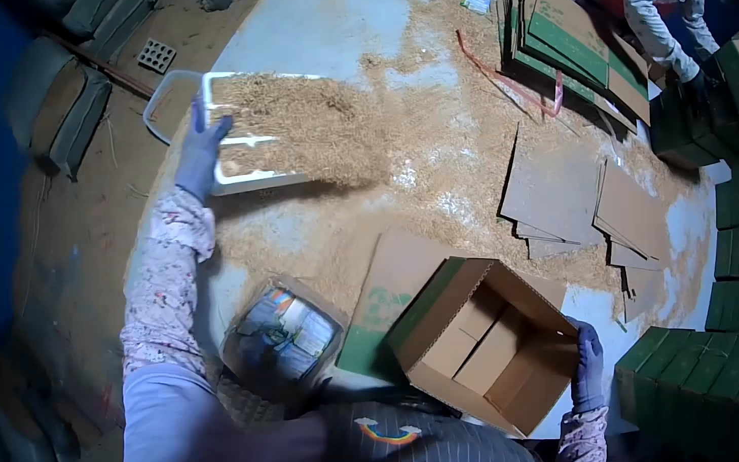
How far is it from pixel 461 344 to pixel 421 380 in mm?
103

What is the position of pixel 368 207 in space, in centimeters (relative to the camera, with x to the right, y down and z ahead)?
(-0.2, -4.5, 60.6)

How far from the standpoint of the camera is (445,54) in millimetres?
641

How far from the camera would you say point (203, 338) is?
56.3 cm

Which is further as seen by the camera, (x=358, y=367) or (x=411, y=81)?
(x=411, y=81)

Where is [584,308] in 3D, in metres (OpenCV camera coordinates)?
(0.521, 0.203, 0.611)

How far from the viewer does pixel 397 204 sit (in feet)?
1.999

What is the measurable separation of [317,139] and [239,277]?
31.9cm

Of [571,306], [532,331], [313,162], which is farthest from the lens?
[571,306]

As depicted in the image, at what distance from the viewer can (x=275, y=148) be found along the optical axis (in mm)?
433

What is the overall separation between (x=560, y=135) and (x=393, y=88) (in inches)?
16.95

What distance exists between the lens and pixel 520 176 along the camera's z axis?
60.4 centimetres

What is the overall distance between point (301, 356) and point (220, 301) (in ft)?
0.703

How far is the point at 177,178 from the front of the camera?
1.094 ft

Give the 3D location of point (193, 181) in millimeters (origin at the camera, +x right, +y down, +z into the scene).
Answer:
(-216, -55, 333)

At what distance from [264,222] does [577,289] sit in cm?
71.8

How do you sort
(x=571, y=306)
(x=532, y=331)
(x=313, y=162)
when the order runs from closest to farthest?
(x=313, y=162), (x=532, y=331), (x=571, y=306)

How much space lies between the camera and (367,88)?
62.2cm

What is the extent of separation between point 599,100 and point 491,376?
707 millimetres

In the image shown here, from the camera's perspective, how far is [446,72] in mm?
640

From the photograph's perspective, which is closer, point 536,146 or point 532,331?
point 532,331

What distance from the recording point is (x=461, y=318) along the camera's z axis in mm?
550
